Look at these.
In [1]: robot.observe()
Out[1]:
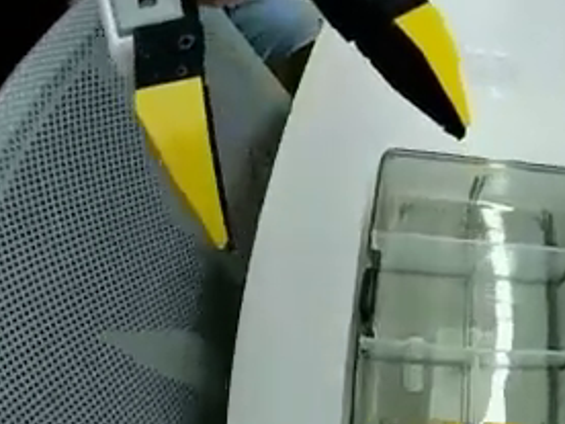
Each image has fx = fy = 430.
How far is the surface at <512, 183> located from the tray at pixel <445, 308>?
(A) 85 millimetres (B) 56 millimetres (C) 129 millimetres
A
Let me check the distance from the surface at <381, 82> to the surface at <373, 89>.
9 millimetres
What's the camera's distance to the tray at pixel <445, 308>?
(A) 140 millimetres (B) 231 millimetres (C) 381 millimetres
B
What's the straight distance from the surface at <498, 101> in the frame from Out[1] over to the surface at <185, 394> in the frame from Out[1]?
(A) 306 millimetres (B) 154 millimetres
A
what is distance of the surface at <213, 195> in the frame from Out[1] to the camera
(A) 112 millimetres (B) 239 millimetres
A
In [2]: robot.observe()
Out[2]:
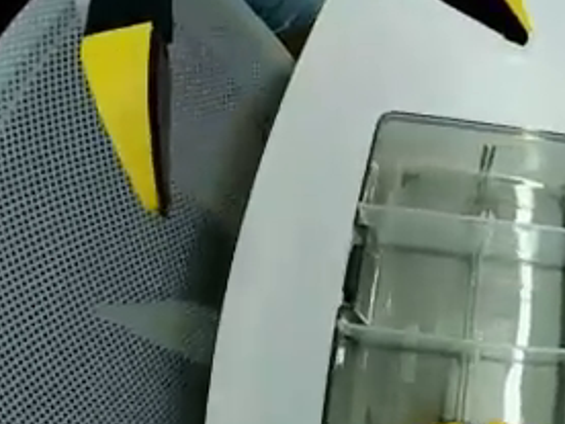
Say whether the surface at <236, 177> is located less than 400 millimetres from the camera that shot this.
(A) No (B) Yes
B
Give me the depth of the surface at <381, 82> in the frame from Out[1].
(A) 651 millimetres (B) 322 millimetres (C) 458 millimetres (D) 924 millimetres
B
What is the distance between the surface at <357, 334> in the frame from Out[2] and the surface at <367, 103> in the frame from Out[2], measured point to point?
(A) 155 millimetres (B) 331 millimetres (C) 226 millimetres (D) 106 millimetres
A
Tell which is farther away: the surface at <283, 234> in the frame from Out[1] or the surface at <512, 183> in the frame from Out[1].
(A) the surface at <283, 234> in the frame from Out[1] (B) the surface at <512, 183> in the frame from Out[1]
A
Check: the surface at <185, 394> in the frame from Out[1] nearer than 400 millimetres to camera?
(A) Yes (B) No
A
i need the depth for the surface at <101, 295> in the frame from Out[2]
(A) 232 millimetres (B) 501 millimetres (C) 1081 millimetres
A
